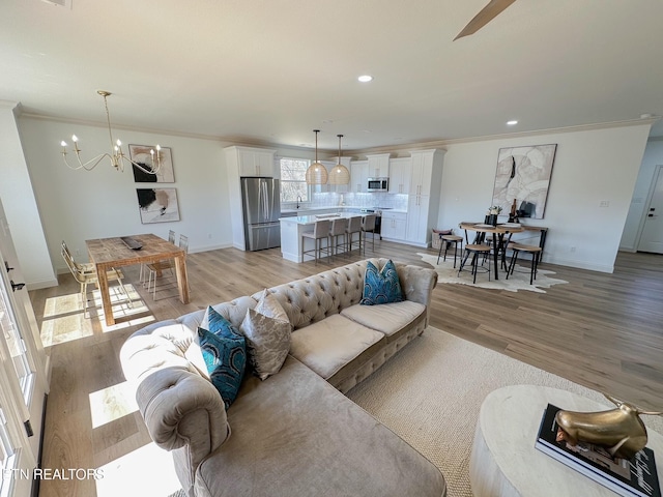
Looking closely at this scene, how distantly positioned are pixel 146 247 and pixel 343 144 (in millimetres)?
5401

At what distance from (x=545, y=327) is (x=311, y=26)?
374cm

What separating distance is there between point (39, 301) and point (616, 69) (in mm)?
7087

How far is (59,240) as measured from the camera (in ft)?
15.1

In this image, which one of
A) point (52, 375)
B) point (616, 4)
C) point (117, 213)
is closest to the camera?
point (616, 4)

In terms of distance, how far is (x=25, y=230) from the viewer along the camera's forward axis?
3906mm

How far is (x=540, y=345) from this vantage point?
271 cm

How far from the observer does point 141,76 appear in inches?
106

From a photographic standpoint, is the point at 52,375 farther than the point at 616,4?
Yes

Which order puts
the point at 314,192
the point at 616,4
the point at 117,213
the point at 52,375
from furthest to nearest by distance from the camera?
the point at 314,192, the point at 117,213, the point at 52,375, the point at 616,4

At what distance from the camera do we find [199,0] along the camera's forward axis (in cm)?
162

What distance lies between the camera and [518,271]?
5.01 m

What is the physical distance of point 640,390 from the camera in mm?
2121

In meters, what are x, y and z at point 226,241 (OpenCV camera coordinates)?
(-2.67, -0.17, 6.80)

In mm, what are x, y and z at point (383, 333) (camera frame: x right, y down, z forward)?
(414, 677, 2125)

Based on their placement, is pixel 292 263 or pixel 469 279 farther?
pixel 292 263

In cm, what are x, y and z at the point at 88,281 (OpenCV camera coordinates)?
(-303, 41, 334)

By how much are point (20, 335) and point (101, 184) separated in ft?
13.5

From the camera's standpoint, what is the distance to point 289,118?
439 cm

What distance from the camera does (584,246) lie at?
518 centimetres

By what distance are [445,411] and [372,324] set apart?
2.57 feet

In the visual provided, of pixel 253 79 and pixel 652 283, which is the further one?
pixel 652 283

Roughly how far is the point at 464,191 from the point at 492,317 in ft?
13.5
